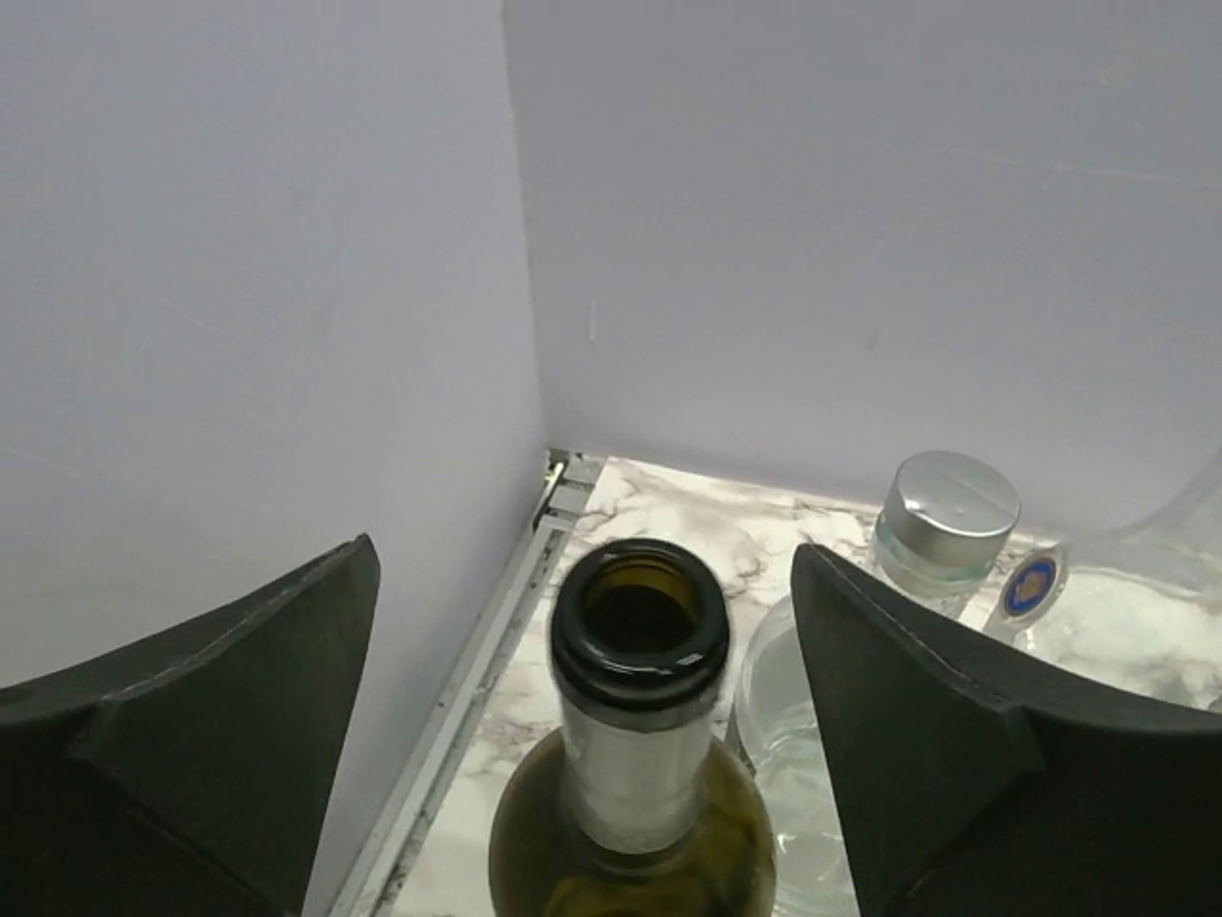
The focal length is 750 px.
- I'm about to grab the silver cap. How wide is it? Reply in plain English.
- Looks like 32 millimetres.
- Estimate the camera's range to the glossy green wine bottle. Reply in plain English.
- That's 138 millimetres.
- what is distance of the silver cap to the camera
Reply in plain English.
- That's 197 millimetres.
